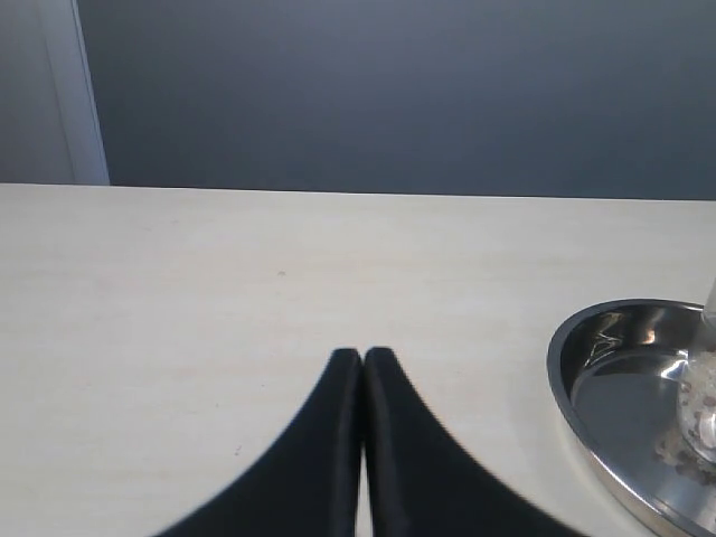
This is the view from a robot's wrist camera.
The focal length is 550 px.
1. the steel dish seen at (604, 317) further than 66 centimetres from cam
no
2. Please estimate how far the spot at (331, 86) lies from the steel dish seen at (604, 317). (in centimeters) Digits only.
62
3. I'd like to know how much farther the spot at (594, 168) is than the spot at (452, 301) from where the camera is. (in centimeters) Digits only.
53
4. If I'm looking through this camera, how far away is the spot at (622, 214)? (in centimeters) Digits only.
68
